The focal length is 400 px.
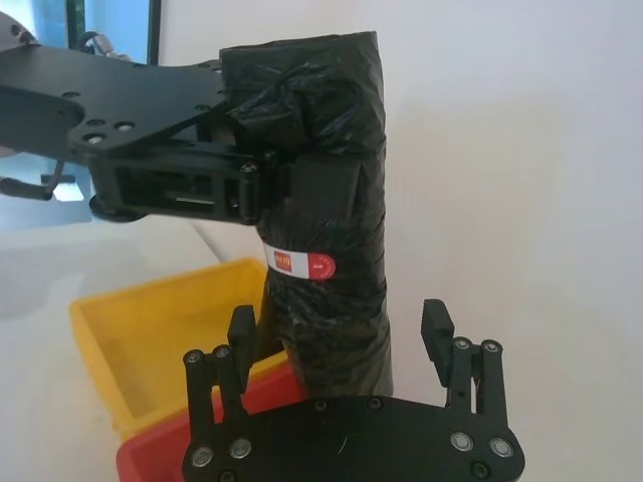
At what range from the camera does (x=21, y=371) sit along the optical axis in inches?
16.03

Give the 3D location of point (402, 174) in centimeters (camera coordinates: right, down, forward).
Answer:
(7.6, -6.4, 37.9)

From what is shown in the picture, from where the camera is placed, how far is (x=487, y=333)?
0.331 meters

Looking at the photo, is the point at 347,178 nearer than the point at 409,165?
Yes

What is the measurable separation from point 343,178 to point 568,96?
21.6 centimetres

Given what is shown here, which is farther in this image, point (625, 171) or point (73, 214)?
point (73, 214)

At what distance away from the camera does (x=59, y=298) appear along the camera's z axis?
50.0cm

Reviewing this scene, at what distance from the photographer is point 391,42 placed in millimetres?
360

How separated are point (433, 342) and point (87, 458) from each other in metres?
0.363

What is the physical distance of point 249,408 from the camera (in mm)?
400

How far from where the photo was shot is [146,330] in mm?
491

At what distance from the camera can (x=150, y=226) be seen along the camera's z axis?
697 millimetres

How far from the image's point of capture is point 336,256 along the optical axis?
0.140 metres

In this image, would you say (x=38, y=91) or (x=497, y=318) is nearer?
(x=38, y=91)

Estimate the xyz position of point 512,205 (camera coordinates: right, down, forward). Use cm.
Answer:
(14.2, -2.6, 29.6)

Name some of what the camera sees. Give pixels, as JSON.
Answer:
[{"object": "red-and-white label band", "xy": [301, 263]}]

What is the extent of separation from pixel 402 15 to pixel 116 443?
47.7cm

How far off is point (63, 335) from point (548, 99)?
1.752ft
